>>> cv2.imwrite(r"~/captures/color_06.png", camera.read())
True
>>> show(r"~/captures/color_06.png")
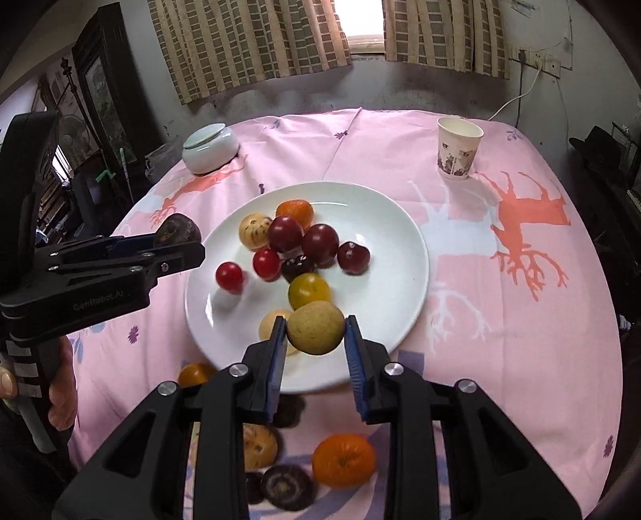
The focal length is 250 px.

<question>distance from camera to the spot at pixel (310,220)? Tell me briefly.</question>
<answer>About 11.3 inches.</answer>
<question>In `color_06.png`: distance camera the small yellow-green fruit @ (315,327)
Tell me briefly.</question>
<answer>Approximately 4.3 inches.</answer>
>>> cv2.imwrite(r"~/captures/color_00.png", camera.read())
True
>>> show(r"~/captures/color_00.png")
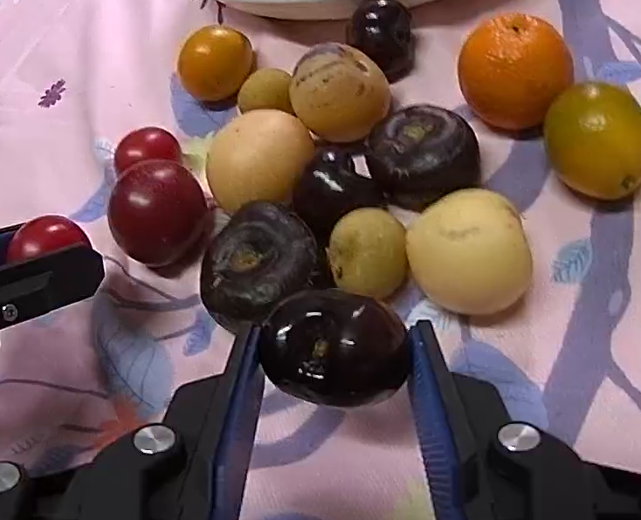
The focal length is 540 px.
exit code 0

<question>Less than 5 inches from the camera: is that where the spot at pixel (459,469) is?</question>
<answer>yep</answer>
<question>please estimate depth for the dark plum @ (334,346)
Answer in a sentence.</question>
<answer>The camera is 4.1 inches from the dark plum @ (334,346).</answer>
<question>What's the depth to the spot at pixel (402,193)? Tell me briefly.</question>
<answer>Estimated at 7.2 inches.</answer>
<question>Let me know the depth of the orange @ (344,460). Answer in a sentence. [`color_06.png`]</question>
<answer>The orange @ (344,460) sits about 4.8 inches away.</answer>
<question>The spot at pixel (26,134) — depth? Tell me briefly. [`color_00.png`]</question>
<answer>About 12.2 inches from the camera.</answer>
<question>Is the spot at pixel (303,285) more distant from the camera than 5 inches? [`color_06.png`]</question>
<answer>yep</answer>
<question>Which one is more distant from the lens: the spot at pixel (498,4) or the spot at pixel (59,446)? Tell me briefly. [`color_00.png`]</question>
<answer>The spot at pixel (498,4), by depth.</answer>
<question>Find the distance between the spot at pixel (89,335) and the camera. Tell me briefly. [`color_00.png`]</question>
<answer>About 8.0 inches.</answer>
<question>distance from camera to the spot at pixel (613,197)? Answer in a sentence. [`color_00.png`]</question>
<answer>I'd estimate 6.3 inches.</answer>
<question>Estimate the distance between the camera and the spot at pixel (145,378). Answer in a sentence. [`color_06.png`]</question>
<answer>I'd estimate 8.4 inches.</answer>
